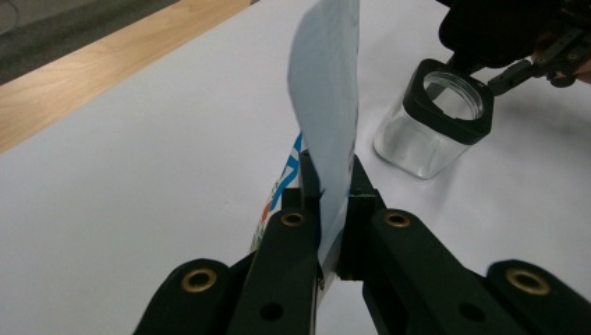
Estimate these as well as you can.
<question>Checking: how far is the jar @ x=436, y=122 from my camera right now (cm)? Just the number.</question>
<answer>25</answer>
<question>Check whether the distance from the camera to pixel x=3, y=208 is below 10 cm.</question>
<answer>no</answer>
<question>how far is it the jar @ x=436, y=122 to pixel x=278, y=251
[cm] Just the number.</question>
<answer>22</answer>
<question>Pixel x=46, y=296 vs pixel x=117, y=222, which is nearer the lens?</question>
<answer>pixel x=46, y=296</answer>
<question>Of pixel x=142, y=311 and pixel x=237, y=212, is the latter farther from the camera?</question>
<answer>yes</answer>
<question>Assess if pixel x=378, y=52 is at a larger distance from the camera than pixel x=278, y=251.</question>
<answer>yes</answer>
<question>how far is it pixel x=378, y=52 to pixel x=46, y=296
[cm] Just the number.</question>
<answer>42</answer>
